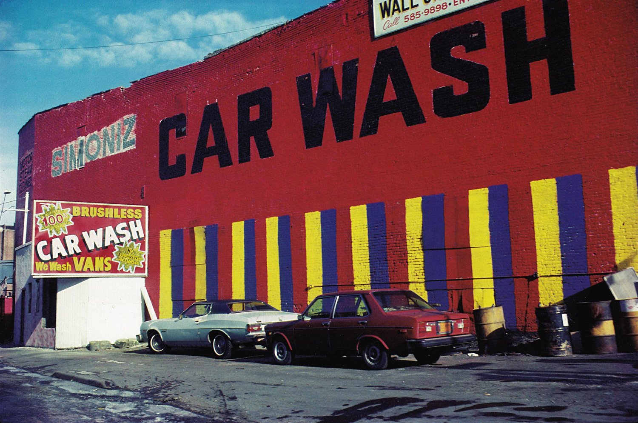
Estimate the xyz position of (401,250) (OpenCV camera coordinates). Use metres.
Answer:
(2.05, 0.97, 14.87)

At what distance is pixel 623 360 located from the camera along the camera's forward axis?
10109mm

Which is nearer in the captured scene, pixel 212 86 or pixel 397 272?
pixel 397 272

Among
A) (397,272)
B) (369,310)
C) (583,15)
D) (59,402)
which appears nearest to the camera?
(59,402)

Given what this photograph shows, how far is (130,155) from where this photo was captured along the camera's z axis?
22.8 m

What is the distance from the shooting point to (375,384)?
8781 mm

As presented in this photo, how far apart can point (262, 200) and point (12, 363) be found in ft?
27.1

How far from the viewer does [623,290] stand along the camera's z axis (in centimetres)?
1129

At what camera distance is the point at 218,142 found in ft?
64.5

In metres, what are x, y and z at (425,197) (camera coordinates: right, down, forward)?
(2.60, -0.34, 14.55)

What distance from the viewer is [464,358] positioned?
12.1m

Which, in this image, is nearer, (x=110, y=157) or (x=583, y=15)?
(x=583, y=15)

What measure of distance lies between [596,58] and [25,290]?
22.4m

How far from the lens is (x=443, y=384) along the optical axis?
8570 millimetres

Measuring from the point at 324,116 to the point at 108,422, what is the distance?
11331mm

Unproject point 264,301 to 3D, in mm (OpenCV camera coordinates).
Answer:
(-1499, 2498, 16516)

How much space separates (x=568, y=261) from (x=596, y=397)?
574 centimetres

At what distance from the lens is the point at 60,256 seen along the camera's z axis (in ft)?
63.6

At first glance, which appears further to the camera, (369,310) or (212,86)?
(212,86)

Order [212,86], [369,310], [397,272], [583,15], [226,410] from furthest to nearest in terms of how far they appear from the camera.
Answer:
[212,86] → [397,272] → [583,15] → [369,310] → [226,410]

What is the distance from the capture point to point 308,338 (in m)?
11.4

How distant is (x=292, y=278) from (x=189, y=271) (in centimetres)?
466

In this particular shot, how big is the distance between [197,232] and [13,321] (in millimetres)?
13636
